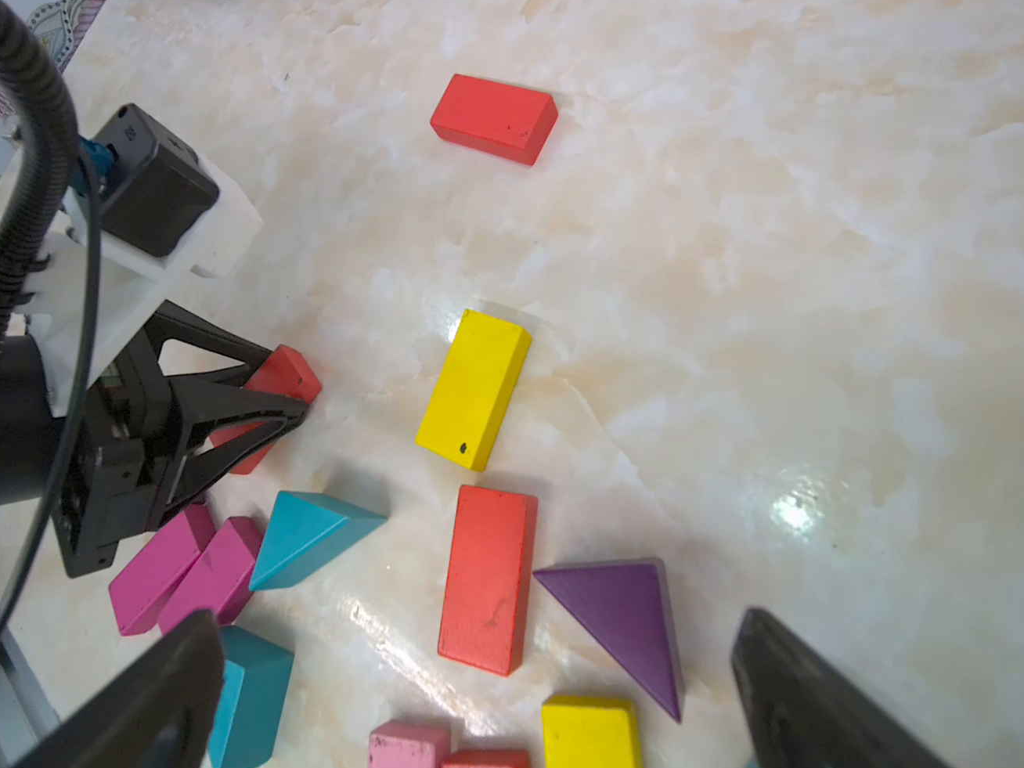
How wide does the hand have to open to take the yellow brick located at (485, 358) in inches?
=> Approximately 1.3 inches.
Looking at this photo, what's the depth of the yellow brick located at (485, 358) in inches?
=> Somewhere near 8.9 inches.
